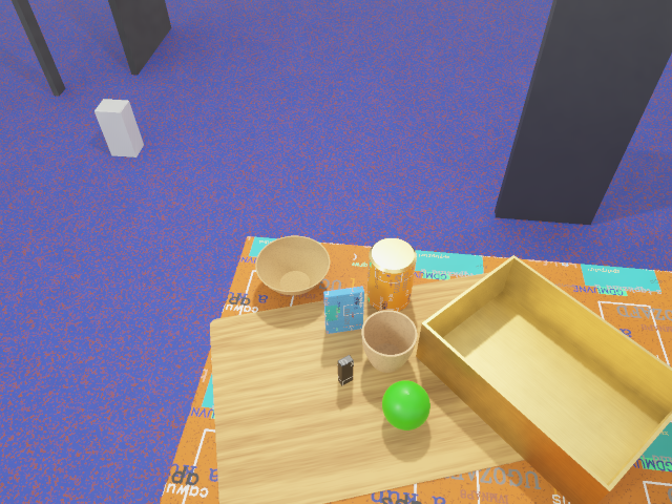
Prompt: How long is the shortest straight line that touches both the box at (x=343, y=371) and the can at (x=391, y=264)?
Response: 12.6 cm

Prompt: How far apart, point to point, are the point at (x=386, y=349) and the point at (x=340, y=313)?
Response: 9.3 cm

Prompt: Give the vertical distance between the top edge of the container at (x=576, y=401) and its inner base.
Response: 8.5 cm

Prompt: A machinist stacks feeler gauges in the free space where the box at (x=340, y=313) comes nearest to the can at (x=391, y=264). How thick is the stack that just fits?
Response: 3.4 cm

